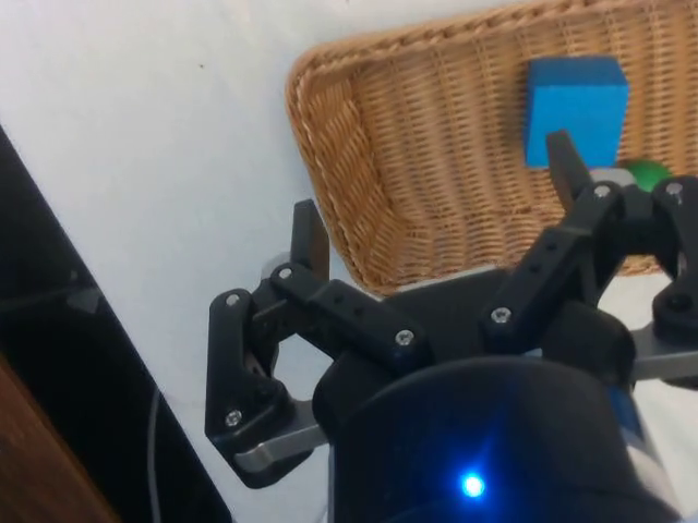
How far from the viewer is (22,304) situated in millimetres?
1655

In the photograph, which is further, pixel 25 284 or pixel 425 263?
pixel 25 284

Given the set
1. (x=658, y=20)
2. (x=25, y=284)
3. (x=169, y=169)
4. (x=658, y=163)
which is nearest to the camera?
(x=658, y=20)

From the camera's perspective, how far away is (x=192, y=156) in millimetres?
505

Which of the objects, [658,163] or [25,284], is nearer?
[658,163]

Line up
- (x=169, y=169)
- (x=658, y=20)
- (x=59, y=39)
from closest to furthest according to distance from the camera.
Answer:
1. (x=658, y=20)
2. (x=59, y=39)
3. (x=169, y=169)

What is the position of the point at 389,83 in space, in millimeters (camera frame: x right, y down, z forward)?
(25, -123, 431)

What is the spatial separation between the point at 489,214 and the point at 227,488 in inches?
18.48

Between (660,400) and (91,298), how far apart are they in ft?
4.57

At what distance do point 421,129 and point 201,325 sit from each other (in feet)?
0.94

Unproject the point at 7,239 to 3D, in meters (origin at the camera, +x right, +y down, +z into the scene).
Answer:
(-0.799, -0.080, 1.554)

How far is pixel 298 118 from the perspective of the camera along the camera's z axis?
0.40 meters

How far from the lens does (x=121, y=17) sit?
44.9 cm

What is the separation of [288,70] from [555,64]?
0.570 feet

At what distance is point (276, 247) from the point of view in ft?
1.79

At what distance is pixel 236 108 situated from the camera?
1.560 ft

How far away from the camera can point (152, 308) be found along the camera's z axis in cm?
61.0

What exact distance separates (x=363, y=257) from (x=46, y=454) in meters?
0.58

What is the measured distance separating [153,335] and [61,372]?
129.5 cm

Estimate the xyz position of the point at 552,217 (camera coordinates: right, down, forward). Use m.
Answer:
(0.142, -0.040, 0.470)

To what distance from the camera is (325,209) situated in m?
0.44

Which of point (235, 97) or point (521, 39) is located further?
point (235, 97)

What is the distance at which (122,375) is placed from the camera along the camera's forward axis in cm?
177.0
